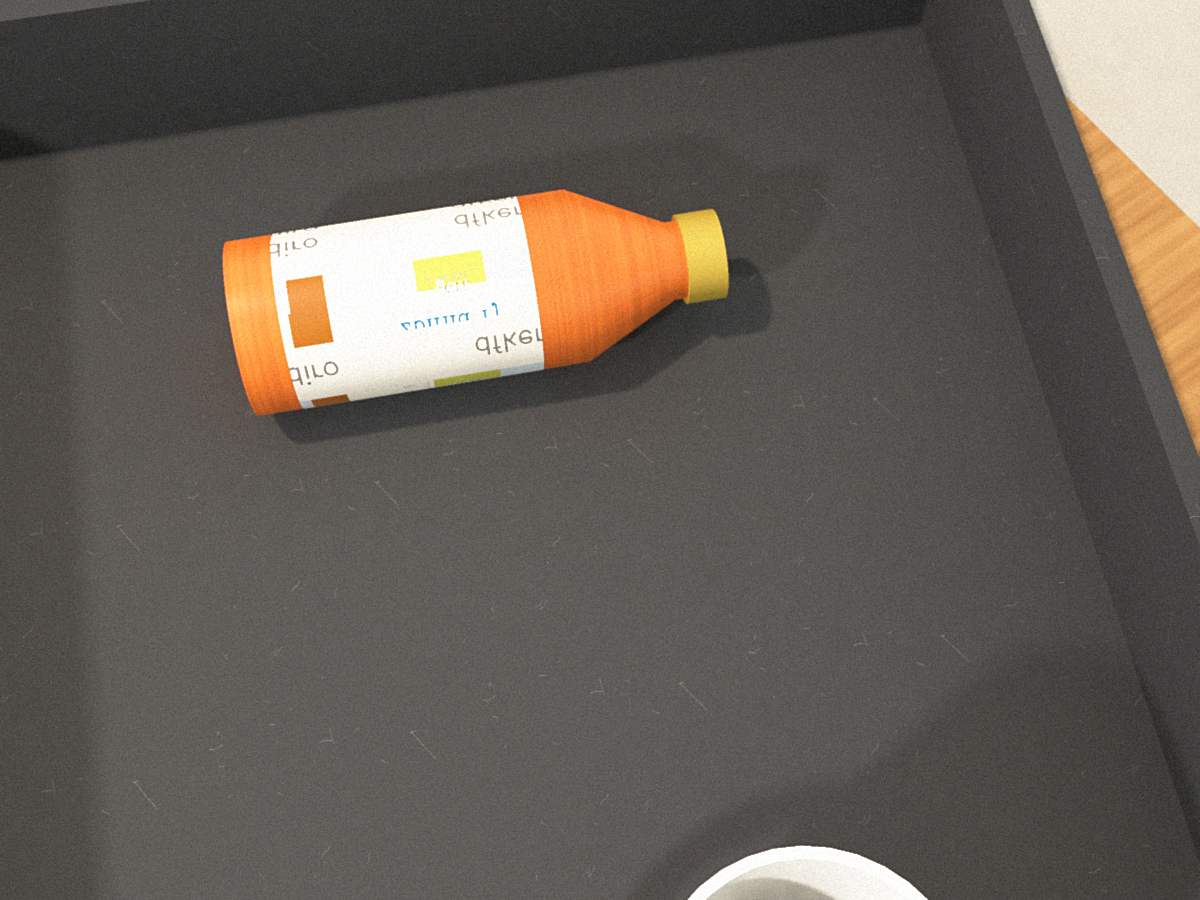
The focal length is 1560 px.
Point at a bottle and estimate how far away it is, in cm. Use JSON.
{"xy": [455, 294], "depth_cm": 48.9}
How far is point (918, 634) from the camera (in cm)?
50.1
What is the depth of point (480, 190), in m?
0.568
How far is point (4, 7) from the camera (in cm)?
51.0
